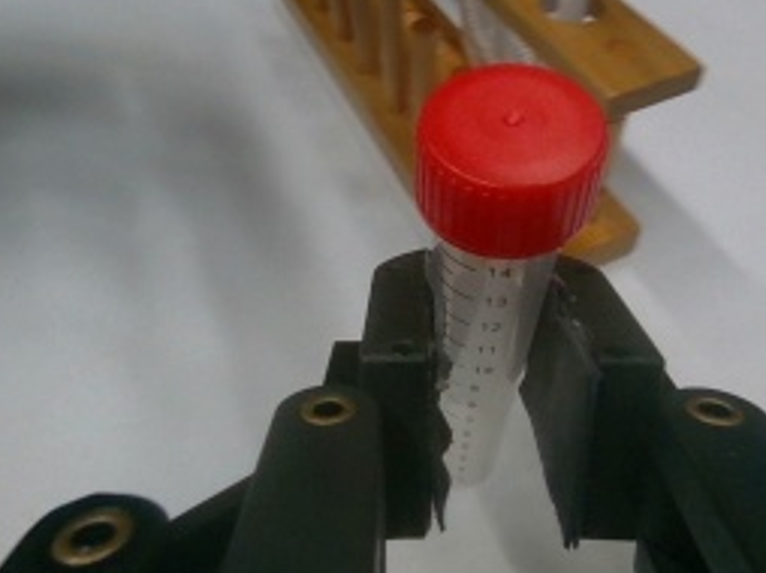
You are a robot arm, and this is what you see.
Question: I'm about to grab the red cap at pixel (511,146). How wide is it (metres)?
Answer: 0.015 m.

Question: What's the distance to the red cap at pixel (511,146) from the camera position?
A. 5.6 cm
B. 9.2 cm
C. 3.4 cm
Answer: A

